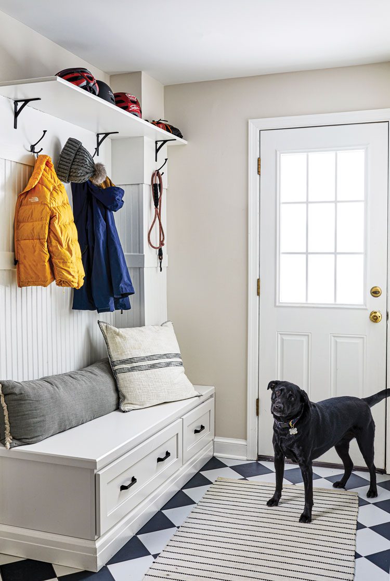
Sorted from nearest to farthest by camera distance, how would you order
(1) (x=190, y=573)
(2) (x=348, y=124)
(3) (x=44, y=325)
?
1. (1) (x=190, y=573)
2. (3) (x=44, y=325)
3. (2) (x=348, y=124)

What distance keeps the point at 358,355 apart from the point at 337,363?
138 mm

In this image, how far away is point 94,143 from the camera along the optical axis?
3197 mm

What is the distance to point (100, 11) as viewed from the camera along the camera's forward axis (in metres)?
2.51

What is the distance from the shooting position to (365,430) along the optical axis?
112 inches

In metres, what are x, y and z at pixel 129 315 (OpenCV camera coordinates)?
(-0.43, 0.16, 3.45)

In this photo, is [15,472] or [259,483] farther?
[259,483]

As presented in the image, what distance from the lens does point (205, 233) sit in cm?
360

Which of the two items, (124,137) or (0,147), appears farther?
(124,137)

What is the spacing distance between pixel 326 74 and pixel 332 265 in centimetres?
119

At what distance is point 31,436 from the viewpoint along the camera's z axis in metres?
2.30

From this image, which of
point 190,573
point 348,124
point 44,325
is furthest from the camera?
point 348,124

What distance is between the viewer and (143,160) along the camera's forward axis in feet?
10.9

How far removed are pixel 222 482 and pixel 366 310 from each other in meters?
1.36

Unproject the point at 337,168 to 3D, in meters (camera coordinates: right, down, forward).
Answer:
(0.89, -0.76, 3.30)

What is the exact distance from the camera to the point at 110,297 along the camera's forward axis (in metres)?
2.96

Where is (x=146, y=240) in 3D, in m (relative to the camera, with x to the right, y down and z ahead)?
(-0.31, -0.32, 3.40)

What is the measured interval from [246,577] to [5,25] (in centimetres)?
269

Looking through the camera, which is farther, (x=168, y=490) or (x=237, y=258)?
(x=237, y=258)

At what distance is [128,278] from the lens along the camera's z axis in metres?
3.00

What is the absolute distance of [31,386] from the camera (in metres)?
2.39

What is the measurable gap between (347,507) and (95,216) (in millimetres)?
2061

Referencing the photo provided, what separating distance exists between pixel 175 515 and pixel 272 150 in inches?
88.9
